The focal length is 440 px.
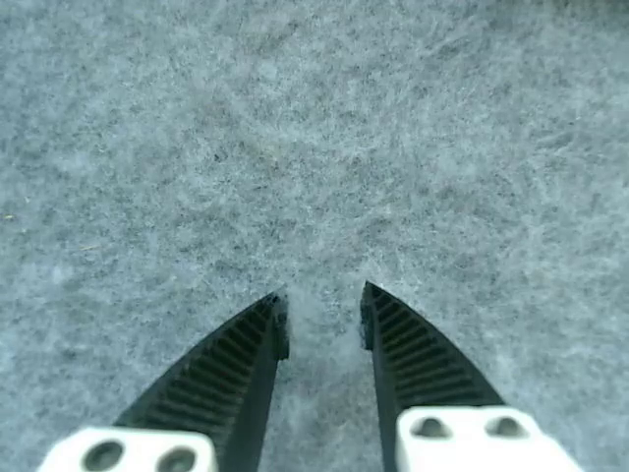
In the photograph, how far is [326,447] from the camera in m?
0.125

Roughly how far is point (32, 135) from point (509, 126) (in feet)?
0.477

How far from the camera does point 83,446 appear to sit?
2.70 inches

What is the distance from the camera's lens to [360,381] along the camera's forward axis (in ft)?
0.413

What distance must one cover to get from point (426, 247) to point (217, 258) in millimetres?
61

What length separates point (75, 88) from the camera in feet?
0.459

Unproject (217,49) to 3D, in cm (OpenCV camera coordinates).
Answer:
(-3.0, -5.7, 13.8)

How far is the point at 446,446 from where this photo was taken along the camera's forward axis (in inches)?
2.92

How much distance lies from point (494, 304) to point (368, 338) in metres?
0.038

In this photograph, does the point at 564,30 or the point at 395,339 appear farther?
the point at 564,30

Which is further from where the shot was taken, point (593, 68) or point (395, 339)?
point (593, 68)

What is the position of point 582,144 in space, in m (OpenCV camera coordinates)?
(0.078, -0.026, 0.129)

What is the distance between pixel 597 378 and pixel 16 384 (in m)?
0.166

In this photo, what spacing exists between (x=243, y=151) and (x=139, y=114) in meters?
0.035

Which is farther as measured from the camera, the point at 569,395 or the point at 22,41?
the point at 22,41

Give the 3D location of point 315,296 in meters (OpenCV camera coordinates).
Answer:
(0.000, 0.018, 0.129)

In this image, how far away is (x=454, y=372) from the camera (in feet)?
0.312

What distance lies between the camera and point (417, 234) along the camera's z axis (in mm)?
129

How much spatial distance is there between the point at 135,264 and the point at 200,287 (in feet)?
0.069

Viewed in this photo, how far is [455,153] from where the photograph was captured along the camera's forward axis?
0.429 feet

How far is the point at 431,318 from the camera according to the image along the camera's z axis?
0.127 meters
